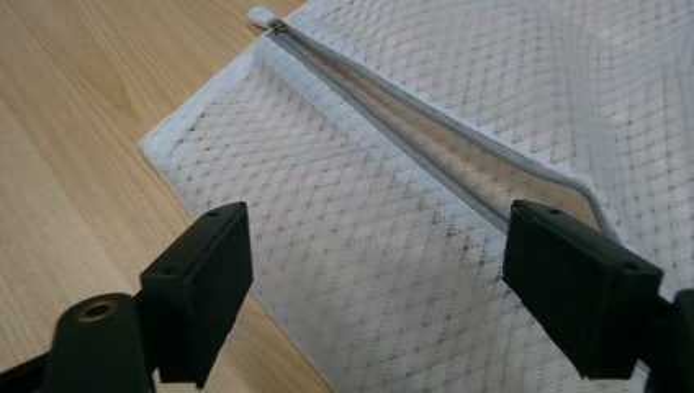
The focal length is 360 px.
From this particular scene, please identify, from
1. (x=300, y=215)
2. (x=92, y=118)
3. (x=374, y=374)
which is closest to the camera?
(x=374, y=374)

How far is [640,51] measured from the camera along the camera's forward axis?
16.9 centimetres

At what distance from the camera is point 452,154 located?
0.488ft

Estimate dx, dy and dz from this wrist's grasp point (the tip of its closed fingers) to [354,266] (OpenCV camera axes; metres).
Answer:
(-0.006, 0.019, 0.016)

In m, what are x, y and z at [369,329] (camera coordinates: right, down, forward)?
(0.008, 0.045, 0.120)

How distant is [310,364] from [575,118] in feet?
0.443

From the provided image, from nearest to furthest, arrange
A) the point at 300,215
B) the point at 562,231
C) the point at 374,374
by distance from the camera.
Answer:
1. the point at 562,231
2. the point at 374,374
3. the point at 300,215

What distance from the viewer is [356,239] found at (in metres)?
0.132

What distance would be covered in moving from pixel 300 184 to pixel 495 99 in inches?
3.39

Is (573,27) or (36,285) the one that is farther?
(573,27)

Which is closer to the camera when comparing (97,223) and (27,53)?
(97,223)

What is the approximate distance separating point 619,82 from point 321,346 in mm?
172

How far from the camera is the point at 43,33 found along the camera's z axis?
0.583 ft

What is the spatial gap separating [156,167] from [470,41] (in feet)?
0.486

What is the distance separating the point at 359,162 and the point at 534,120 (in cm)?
6.9

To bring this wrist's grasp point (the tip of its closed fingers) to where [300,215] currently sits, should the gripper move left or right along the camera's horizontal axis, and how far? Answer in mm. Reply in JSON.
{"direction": "left", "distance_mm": 26}

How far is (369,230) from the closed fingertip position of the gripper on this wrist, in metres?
0.022

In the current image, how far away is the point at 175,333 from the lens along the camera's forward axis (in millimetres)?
63

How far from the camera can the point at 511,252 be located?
0.298 ft

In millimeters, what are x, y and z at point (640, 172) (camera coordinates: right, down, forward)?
(117, -9, 141)

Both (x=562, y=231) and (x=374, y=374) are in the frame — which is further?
(x=374, y=374)

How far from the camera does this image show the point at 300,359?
11.9 cm

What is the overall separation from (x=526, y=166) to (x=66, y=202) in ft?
0.582

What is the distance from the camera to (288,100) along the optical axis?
0.158 metres

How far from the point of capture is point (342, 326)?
12.1 cm

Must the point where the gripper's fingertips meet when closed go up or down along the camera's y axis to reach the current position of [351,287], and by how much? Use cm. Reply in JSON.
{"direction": "down", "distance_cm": 2.6}

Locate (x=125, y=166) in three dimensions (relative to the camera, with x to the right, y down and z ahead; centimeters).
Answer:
(-9.2, -1.3, 14.8)
